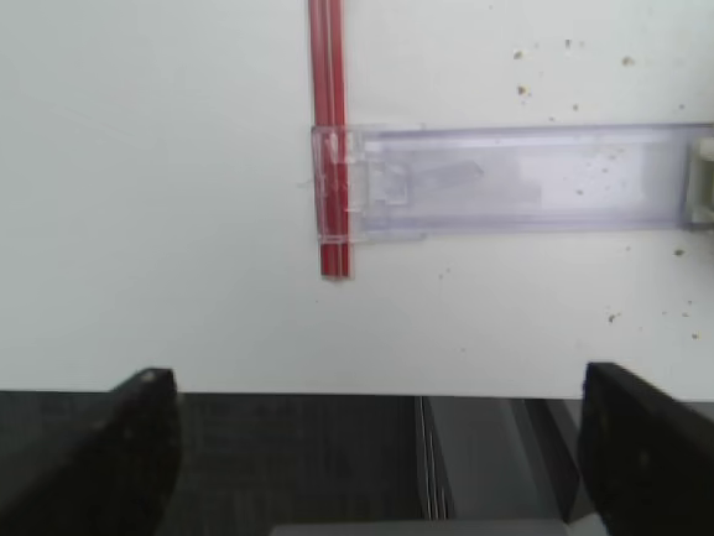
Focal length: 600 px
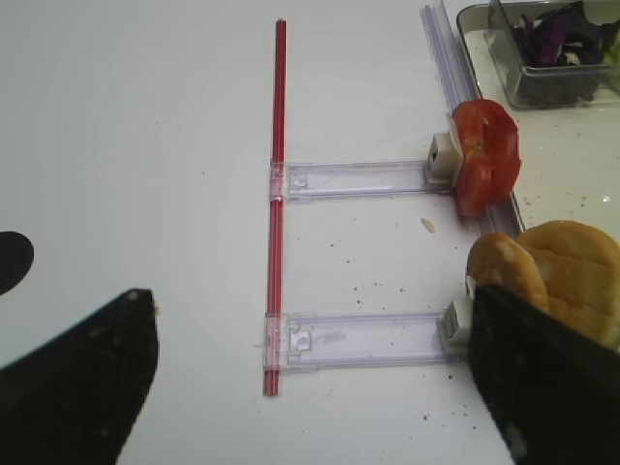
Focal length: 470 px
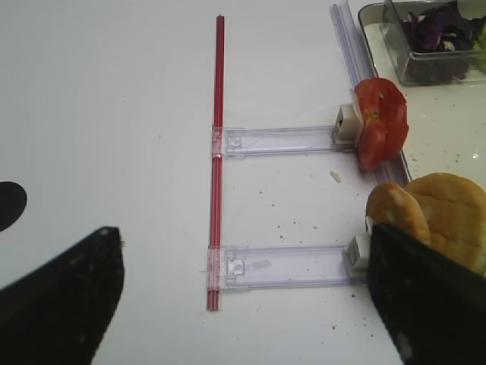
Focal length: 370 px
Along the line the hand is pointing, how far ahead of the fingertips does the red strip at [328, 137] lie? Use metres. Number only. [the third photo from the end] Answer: 0.10
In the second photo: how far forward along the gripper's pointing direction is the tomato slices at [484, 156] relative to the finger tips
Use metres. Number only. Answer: 0.23
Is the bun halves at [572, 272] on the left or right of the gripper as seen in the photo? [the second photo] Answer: right
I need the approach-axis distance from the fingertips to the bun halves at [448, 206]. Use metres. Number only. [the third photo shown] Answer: 0.14
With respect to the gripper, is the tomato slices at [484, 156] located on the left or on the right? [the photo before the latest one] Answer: right
